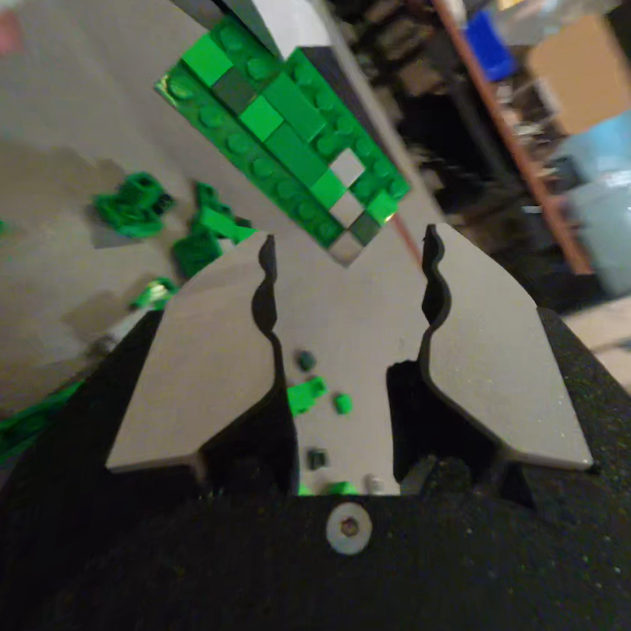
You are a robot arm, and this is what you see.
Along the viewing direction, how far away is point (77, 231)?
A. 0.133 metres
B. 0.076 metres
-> A
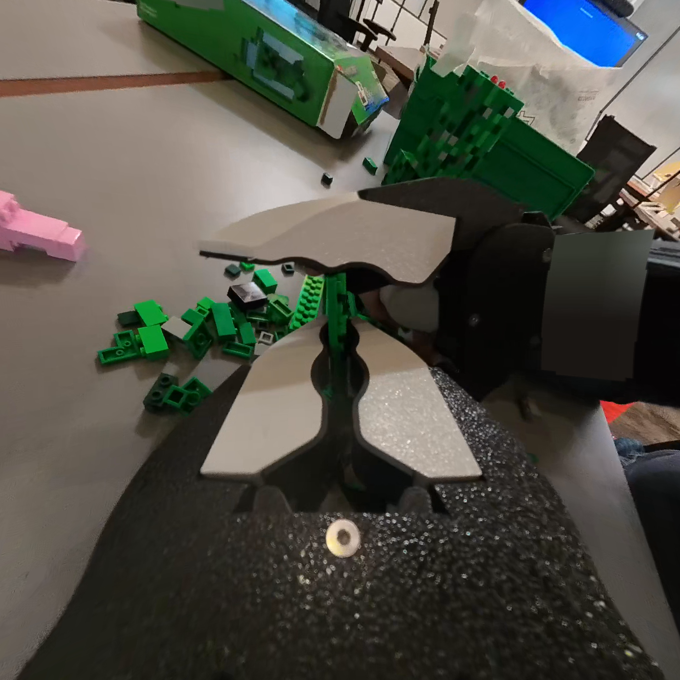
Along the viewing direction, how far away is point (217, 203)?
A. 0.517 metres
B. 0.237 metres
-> B
